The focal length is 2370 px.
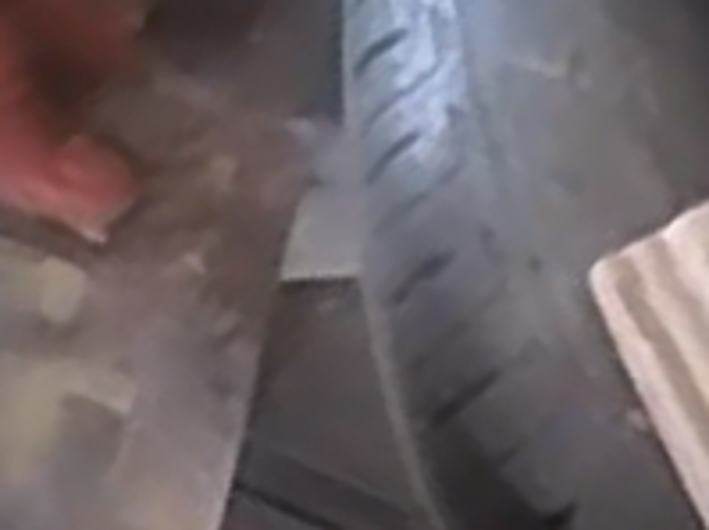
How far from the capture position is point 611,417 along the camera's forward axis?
44.5 centimetres

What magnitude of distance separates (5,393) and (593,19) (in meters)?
0.14

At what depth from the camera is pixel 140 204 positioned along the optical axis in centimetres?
42.3

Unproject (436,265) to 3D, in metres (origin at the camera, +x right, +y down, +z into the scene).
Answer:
(0.016, 0.000, 0.477)

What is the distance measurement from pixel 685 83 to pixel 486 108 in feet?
0.13

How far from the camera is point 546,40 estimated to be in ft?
1.55

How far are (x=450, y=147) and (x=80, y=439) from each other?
11.3cm

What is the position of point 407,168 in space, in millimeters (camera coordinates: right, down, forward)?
(11, -20, 489)

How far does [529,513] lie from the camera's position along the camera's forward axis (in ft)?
1.49

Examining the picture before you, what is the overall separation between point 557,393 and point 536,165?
46 mm

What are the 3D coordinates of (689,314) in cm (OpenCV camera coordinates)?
(6.0, 0.9, 42.7)

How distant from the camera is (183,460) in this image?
1.313ft

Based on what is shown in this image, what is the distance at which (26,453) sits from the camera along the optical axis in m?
0.41

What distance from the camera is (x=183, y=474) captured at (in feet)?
1.31

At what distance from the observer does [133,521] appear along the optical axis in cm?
39.6

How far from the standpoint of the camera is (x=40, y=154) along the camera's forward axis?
16.42 inches
